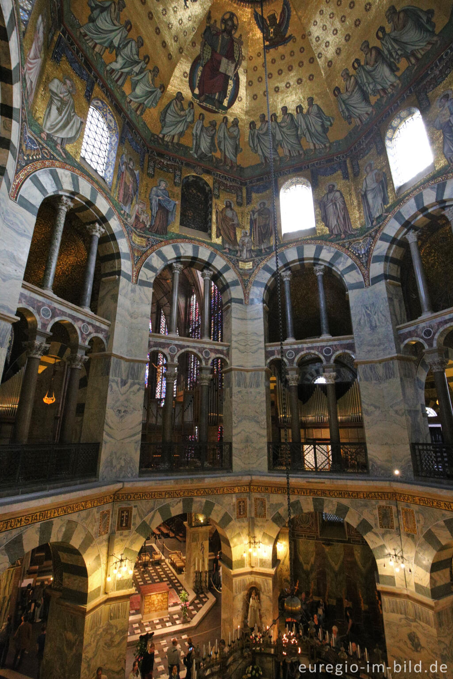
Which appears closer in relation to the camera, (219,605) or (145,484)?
(145,484)

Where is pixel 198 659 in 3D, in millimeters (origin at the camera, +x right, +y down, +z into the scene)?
(-690, 7872, 8789)

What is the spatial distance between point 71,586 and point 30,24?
44.3ft

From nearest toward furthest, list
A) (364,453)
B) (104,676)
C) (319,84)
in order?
(104,676) → (364,453) → (319,84)

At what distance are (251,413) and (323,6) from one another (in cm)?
1499

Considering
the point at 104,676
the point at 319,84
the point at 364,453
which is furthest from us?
the point at 319,84

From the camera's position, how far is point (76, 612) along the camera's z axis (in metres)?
8.66

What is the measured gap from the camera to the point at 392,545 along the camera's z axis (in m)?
9.76

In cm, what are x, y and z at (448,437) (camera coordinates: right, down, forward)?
(614, 271, 990)

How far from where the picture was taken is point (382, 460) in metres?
10.5

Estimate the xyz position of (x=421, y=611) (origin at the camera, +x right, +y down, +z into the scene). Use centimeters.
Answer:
(484, 673, 886)

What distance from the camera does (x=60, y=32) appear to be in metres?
10.2

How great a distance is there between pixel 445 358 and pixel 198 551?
13707 mm

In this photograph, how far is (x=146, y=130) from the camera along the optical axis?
13.8m

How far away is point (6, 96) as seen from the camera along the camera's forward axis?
793cm

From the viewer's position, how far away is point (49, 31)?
9.54 metres

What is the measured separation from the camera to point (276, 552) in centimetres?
1346

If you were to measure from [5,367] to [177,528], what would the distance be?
56.0ft

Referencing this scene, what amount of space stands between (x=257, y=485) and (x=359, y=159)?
1253 cm

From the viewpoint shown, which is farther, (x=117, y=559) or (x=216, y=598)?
(x=216, y=598)

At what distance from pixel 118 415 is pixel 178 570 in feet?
41.5

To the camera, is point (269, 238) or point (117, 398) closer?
point (117, 398)

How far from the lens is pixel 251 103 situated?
15.1m
